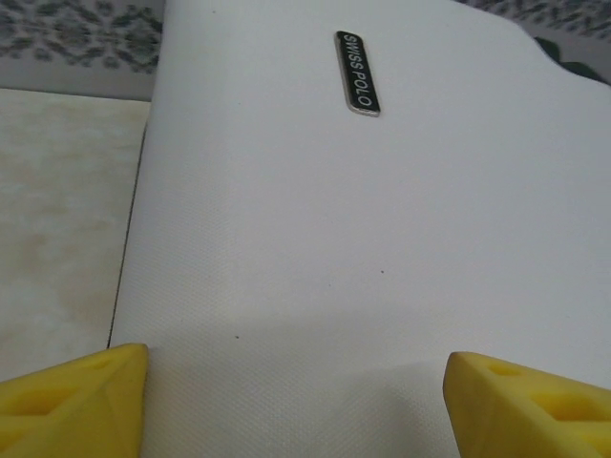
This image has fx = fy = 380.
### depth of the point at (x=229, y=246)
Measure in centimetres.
11.0

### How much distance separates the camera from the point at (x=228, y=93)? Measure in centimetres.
14.0

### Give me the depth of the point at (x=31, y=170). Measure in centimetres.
34.0

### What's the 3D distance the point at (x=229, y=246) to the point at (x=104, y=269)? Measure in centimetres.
25.0

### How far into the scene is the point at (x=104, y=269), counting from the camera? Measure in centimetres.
31.3

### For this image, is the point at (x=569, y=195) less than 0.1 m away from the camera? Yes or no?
no

